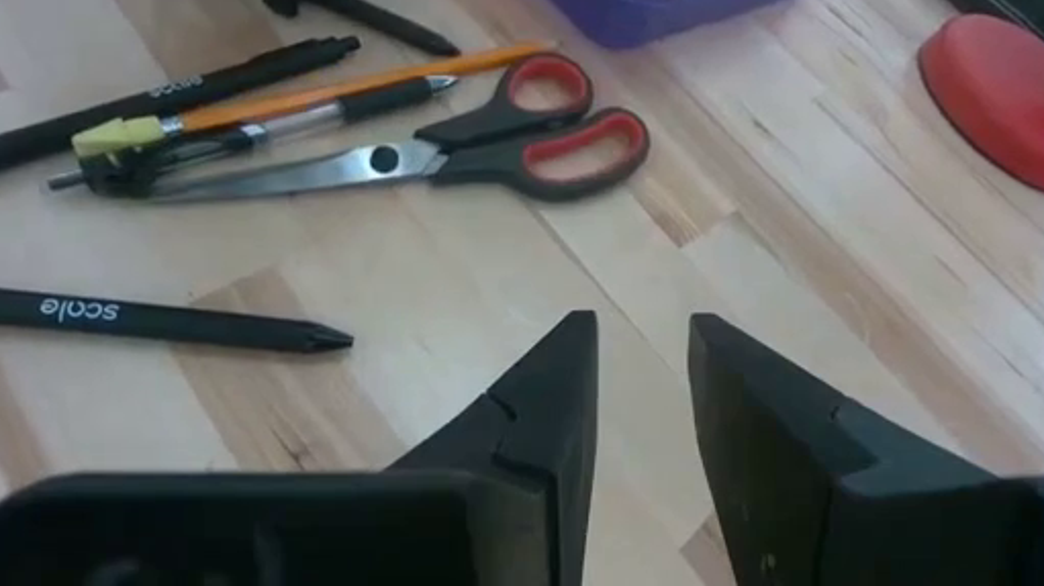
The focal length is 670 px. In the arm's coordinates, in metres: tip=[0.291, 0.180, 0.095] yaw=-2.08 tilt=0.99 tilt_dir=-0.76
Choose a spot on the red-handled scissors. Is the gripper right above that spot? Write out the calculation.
Red-handled scissors: at (446, 154)
Where the gripper would land: (482, 484)
Offset right in the image ≈ -0.025 m
Offset up in the image ≈ 0.122 m
Image right, in the arm's axes = (cos(yaw), sin(yaw)) = (cos(-2.08), sin(-2.08)) = (-0.487, -0.873)
Image up, in the arm's axes = (-sin(yaw), cos(yaw)) = (0.873, -0.487)
Move = offset right * image right + offset up * image up = -0.025 * (-0.487, -0.873) + 0.122 * (0.873, -0.487) = (0.119, -0.038) m
Target = tip + move = (0.291, 0.180) + (0.119, -0.038) = (0.410, 0.142) m
Distance to move = sqrt(0.119^2 + (-0.038)^2) = 0.125 m
Lined up (within 0.02 m)? 0.125 >= 0.02, so no
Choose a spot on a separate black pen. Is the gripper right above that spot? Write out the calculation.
Separate black pen: at (131, 315)
Where the gripper would land: (482, 484)
Offset right in the image ≈ -0.106 m
Offset up in the image ≈ 0.036 m
Image right, in the arm's axes = (cos(yaw), sin(yaw)) = (cos(-2.08), sin(-2.08)) = (-0.487, -0.873)
Image up, in the arm's axes = (-sin(yaw), cos(yaw)) = (0.873, -0.487)
Move = offset right * image right + offset up * image up = -0.106 * (-0.487, -0.873) + 0.036 * (0.873, -0.487) = (0.083, 0.075) m
Target = tip + move = (0.291, 0.180) + (0.083, 0.075) = (0.374, 0.255) m
Distance to move = sqrt(0.083^2 + 0.075^2) = 0.112 m
Lined up (within 0.02 m)? 0.112 >= 0.02, so no
